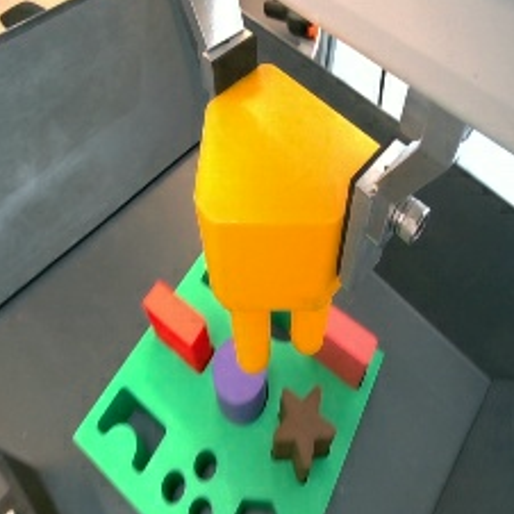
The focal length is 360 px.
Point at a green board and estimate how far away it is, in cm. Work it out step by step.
Position in the image: (153, 383)
Edges: (78, 429), (342, 463)
Apparent size = √((342 − 78)² + (463 − 429)²) = 266 px
Physical size ≈ 25.6 cm
Distance from the camera = focal length × physical size / apparent size = 360 × 25.6 / 266 = 34.6 cm
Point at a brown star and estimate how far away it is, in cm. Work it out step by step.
Position in the image: (303, 435)
Edges: (278, 428), (334, 438)
Apparent size = √((334 − 278)² + (438 − 428)²) = 57 px
Physical size ≈ 4.8 cm
Distance from the camera = focal length × physical size / apparent size = 360 × 4.8 / 57 = 30.3 cm
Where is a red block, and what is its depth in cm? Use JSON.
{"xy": [346, 351], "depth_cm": 33.3}
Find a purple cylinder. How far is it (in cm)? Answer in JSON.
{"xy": [242, 396], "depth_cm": 31.1}
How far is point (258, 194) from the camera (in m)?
0.116
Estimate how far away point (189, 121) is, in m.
0.574
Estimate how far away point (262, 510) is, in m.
0.360
